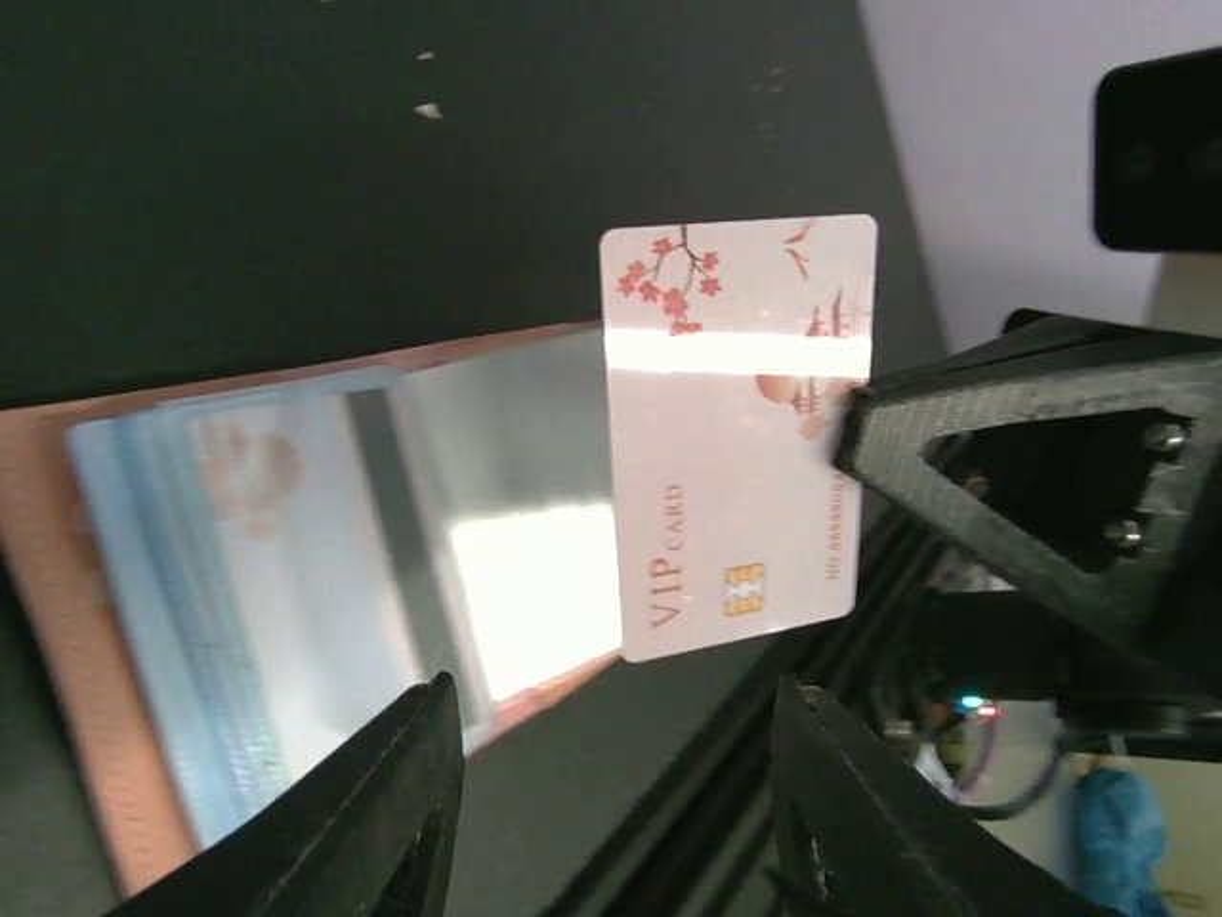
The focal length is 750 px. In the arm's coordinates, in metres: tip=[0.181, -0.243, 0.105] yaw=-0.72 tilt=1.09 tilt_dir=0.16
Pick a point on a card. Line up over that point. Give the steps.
Card: at (736, 323)
Where the gripper would land: (279, 711)
Error right in the picture: about 0.031 m
Error up in the picture: about 0.070 m
Picture right, in the arm's axes = (cos(yaw), sin(yaw)) = (cos(-0.72), sin(-0.72)) = (0.752, -0.659)
Picture up, in the arm's axes = (-sin(yaw), cos(yaw)) = (0.659, 0.752)
Move = error right * picture right + error up * picture up = 0.031 * (0.752, -0.659) + 0.070 * (0.659, 0.752) = (0.069, 0.032) m
Target = tip + move = (0.181, -0.243) + (0.069, 0.032) = (0.250, -0.211) m
Distance to move = sqrt(0.069^2 + 0.032^2) = 0.076 m
Lined up before the move (within 0.02 m)? 0.076 >= 0.02, so no
